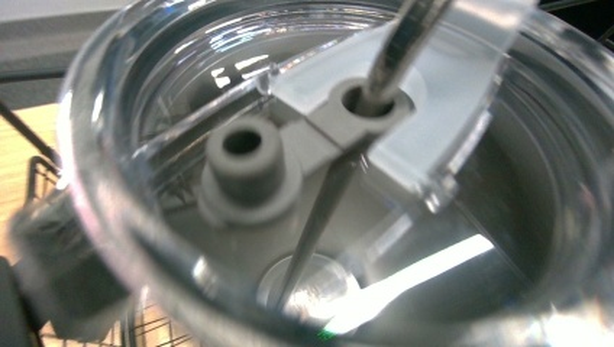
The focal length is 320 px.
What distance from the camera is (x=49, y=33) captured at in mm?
1286

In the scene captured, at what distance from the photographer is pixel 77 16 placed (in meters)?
1.355

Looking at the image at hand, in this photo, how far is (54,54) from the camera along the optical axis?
1.228m

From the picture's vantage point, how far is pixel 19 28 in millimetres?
1284

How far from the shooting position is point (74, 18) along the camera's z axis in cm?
134.7

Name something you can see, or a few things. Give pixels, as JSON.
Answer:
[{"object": "straw", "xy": [404, 44]}, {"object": "clear lid", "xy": [319, 123]}]
